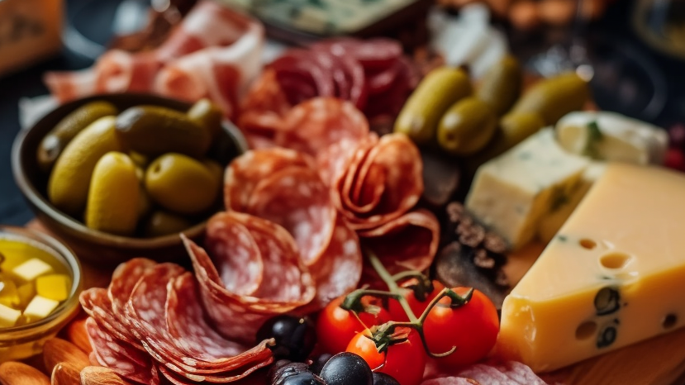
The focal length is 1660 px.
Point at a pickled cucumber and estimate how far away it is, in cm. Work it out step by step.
Location: (162, 132)
Edge pixels: (116, 125), (211, 139)
Apparent size = √((211 − 116)² + (139 − 125)²) = 96 px
Real size ≈ 4.3 cm
Depth = focal length × real size ÷ apparent size = 1660 × 4.3 ÷ 96 = 74.4 cm
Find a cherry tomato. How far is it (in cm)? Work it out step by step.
Location: (394, 358)
Edge pixels: (350, 341), (424, 368)
Apparent size = √((424 − 350)² + (368 − 341)²) = 79 px
Real size ≈ 3.1 cm
Depth = focal length × real size ÷ apparent size = 1660 × 3.1 ÷ 79 = 65.1 cm
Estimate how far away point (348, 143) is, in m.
0.776
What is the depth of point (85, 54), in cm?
93.4
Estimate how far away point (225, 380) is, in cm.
66.3
